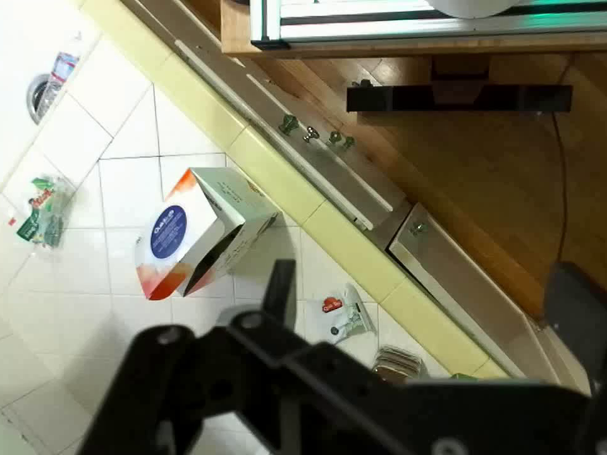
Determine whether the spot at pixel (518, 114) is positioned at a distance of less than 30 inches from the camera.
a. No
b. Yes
a. No
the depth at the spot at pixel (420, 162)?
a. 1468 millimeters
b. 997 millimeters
a. 1468 millimeters
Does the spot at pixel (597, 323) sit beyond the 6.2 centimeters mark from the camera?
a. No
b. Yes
b. Yes
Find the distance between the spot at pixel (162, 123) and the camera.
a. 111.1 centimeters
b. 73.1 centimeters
b. 73.1 centimeters
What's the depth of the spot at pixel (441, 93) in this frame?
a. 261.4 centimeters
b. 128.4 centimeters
b. 128.4 centimeters
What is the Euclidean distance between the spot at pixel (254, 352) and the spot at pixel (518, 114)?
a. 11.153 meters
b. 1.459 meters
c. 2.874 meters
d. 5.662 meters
b. 1.459 meters
